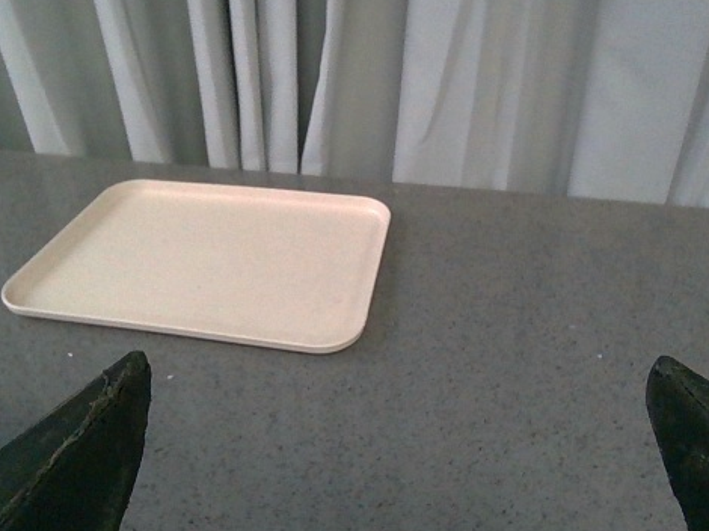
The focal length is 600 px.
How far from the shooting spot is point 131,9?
2.037 feet

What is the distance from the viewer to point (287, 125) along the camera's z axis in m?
0.66

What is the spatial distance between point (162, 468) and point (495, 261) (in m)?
0.33

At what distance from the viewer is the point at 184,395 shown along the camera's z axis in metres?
0.42

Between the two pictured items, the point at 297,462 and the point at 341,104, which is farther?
the point at 341,104

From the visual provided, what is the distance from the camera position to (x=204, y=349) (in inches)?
17.98

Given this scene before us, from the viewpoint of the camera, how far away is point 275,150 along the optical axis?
68.3 cm

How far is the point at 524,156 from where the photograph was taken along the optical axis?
2.109ft

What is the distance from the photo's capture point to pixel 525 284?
52.6 cm

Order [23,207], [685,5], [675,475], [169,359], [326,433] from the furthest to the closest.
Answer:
[23,207] > [685,5] > [169,359] > [326,433] > [675,475]

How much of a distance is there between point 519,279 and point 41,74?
57.3 centimetres

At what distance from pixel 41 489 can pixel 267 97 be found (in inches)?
24.23

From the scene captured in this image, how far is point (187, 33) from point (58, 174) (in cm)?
23.3

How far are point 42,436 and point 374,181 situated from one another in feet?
2.06

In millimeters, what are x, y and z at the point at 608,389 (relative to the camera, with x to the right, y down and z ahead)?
(178, 87, 425)

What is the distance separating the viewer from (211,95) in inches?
25.51

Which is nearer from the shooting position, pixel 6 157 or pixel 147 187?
pixel 147 187

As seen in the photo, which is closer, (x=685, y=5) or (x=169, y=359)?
(x=169, y=359)

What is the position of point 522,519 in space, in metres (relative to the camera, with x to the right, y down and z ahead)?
(0.095, 0.143, 0.344)

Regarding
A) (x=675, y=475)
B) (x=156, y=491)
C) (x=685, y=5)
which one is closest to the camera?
(x=675, y=475)

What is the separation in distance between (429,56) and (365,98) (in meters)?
0.10

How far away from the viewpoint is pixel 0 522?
64 mm

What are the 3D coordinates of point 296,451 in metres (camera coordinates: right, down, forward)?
(-0.037, 0.117, 0.382)
